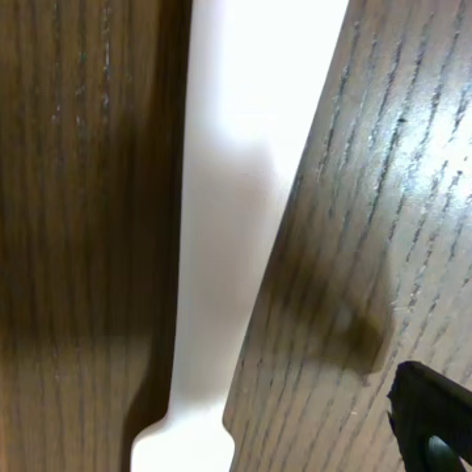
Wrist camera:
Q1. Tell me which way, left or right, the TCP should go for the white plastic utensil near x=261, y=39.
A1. Right

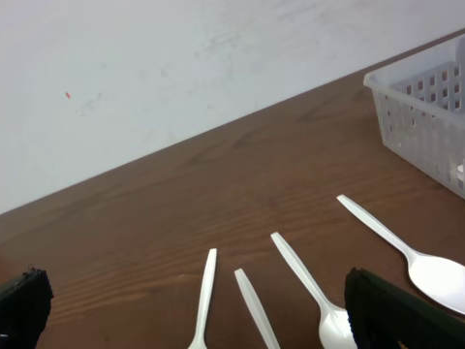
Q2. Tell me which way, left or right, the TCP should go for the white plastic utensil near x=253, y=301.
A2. Right

